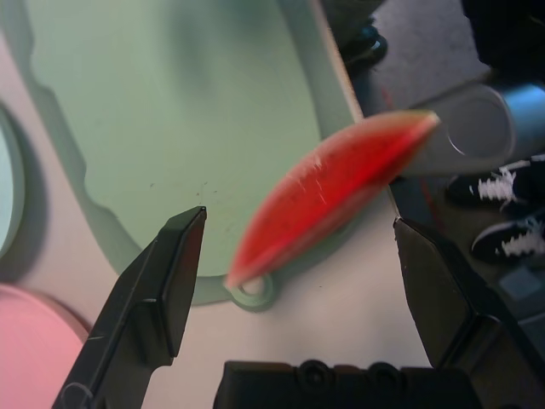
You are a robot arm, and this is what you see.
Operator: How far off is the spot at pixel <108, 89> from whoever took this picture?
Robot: 0.257 meters or so.
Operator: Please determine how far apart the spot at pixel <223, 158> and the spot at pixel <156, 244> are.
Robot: Around 0.155 meters.
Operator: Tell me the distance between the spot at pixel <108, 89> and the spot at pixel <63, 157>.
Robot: approx 0.069 meters
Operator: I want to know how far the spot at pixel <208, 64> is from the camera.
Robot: The depth is 0.238 meters.
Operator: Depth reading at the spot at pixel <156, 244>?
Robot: 0.097 meters.
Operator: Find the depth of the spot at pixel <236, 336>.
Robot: The depth is 0.264 meters.
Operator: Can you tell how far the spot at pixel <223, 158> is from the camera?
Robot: About 0.245 meters.
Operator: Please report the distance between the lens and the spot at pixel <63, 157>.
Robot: Roughly 0.274 meters.
